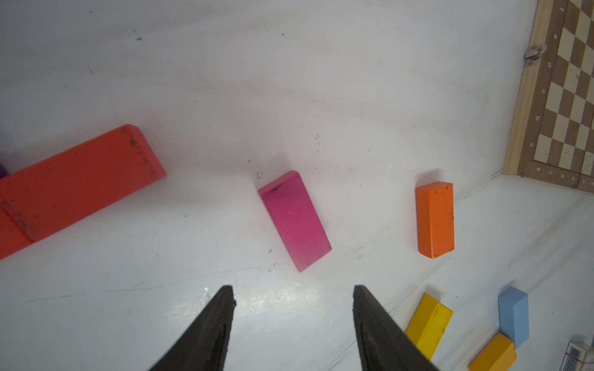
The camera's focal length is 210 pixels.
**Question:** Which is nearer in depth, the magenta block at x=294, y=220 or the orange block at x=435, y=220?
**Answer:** The magenta block

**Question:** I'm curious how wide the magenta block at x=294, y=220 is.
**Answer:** Roughly 2.9 cm

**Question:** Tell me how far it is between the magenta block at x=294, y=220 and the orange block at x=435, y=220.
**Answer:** Roughly 13.2 cm

